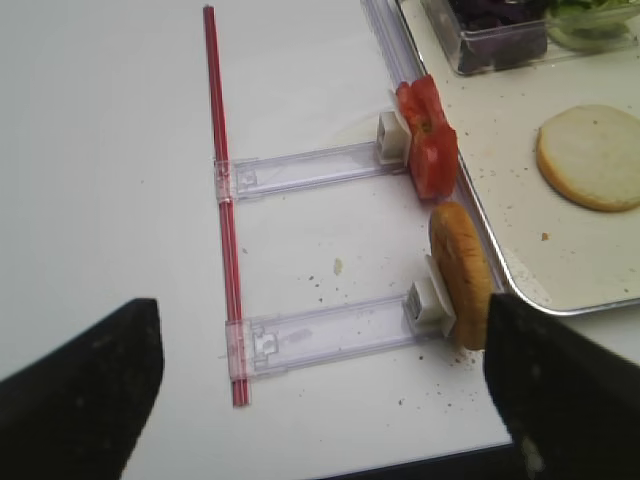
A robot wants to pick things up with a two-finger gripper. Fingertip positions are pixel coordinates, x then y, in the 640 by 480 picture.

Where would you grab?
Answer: [[374, 151], [465, 133]]

